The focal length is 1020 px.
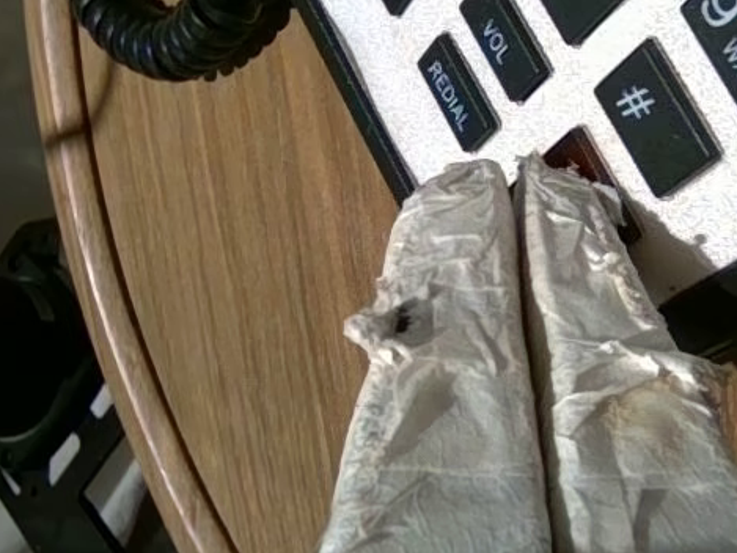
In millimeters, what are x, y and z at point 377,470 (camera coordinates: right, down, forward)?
(1, 16, 83)

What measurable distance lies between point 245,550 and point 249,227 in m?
0.091

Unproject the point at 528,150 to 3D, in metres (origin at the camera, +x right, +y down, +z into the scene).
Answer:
(0.020, -0.016, 0.128)

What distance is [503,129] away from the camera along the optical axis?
0.131 m

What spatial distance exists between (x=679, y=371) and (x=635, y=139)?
0.108 ft

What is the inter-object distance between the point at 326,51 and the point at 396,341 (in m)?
0.080

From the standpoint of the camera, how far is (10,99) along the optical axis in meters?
0.553

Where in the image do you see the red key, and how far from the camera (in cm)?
(583, 153), 12.0 cm

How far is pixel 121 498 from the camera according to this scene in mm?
520

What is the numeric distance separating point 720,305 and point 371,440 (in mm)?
47

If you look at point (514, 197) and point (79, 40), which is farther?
point (79, 40)

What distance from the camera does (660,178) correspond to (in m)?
0.111

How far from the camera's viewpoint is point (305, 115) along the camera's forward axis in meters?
0.215

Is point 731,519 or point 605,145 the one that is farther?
point 605,145

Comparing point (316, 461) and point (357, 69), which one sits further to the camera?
point (316, 461)

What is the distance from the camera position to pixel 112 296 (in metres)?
0.294

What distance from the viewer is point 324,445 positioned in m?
0.237

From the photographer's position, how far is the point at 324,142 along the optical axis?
0.695 ft
